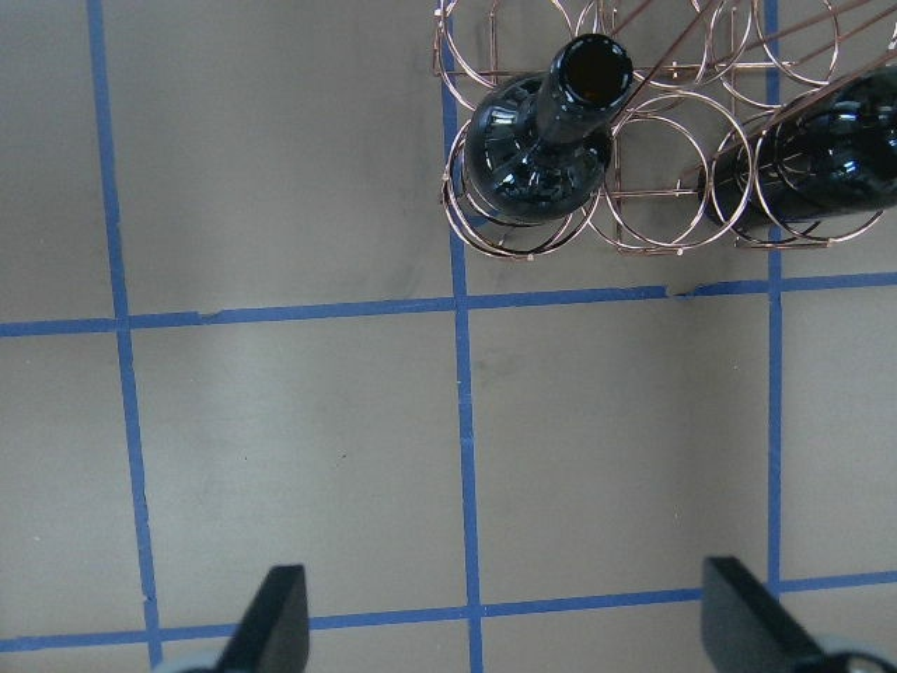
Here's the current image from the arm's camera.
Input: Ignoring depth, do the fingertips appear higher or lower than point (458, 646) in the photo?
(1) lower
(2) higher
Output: 2
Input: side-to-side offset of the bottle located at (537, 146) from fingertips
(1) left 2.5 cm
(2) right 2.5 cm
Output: 2
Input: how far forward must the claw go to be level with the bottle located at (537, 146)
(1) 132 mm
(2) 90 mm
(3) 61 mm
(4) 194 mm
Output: 1
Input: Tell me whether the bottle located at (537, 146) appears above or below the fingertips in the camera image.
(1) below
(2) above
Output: 2
